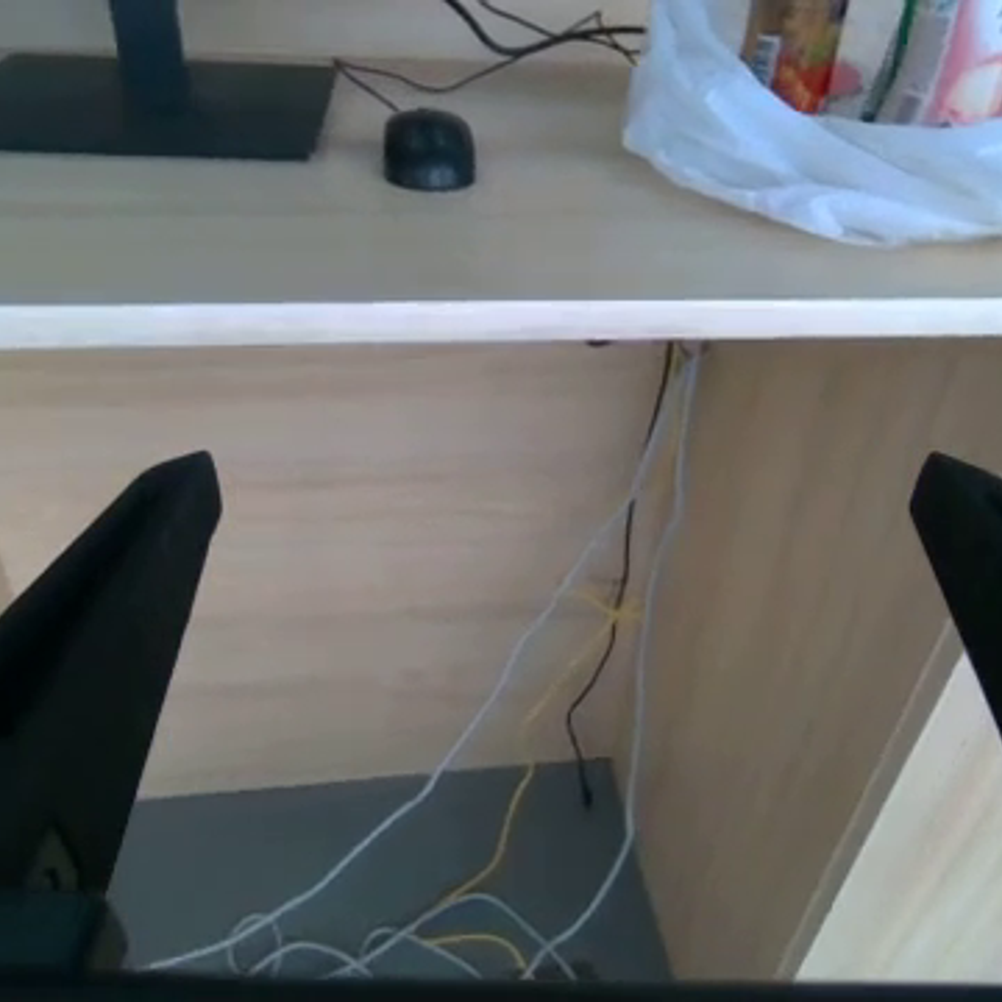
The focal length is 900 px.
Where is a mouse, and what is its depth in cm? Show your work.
Position in the image: (430, 140)
Opposite edges: (385, 150), (474, 150)
Span in the image = 474 - 385 = 89 px
Real span ~ 4.7 cm
Distance = focal length * real span / span in the image = 900 * 4.7 / 89 = 47.5 cm
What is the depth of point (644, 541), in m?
1.013
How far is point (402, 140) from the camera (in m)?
0.469
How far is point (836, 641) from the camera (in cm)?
68.4
